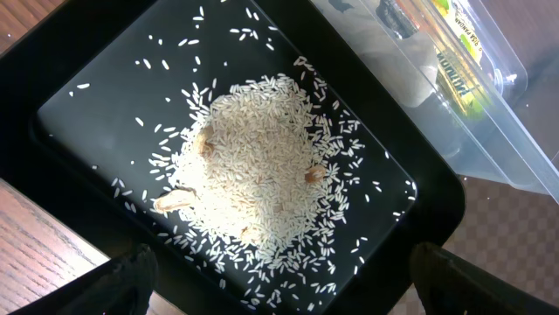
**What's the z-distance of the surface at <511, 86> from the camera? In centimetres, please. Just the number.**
25.7

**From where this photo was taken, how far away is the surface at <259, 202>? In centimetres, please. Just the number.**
21.1

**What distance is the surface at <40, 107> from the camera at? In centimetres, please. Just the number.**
17.5

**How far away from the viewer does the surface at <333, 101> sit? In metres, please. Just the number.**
0.221

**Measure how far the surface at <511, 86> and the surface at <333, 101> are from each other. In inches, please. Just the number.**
6.9

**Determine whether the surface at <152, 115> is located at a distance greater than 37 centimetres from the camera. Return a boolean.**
False

